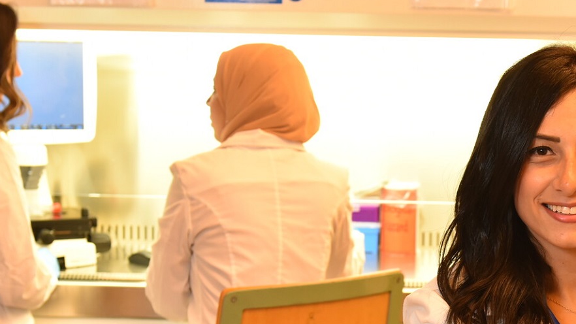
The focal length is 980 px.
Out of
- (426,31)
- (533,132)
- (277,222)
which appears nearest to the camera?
(533,132)

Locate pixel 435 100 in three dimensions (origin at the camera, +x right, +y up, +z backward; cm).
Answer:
(40, 17, -267)

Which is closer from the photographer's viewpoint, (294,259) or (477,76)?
(294,259)

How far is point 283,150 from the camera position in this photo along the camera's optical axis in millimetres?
2055

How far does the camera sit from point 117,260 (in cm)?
262

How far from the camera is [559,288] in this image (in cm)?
125

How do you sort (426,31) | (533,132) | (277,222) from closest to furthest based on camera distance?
(533,132)
(277,222)
(426,31)

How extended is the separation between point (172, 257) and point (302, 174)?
315 millimetres

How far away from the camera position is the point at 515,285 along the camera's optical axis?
118 centimetres

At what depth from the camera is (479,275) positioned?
121cm

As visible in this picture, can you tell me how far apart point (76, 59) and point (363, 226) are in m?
0.87

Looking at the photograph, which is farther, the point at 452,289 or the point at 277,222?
the point at 277,222

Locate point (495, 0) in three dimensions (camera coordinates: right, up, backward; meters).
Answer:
(0.47, 0.37, -2.20)

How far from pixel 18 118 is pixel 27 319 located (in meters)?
0.66

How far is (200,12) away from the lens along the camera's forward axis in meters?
2.34

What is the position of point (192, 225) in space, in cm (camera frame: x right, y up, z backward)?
(-19, -13, -200)

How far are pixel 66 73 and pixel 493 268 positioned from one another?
1.74 meters

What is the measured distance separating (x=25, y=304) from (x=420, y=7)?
1076 millimetres

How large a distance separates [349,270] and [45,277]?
0.65m

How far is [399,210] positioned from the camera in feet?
8.62

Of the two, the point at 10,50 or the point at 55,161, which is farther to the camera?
the point at 55,161

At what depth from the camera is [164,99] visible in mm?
2769

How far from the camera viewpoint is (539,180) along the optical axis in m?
1.17
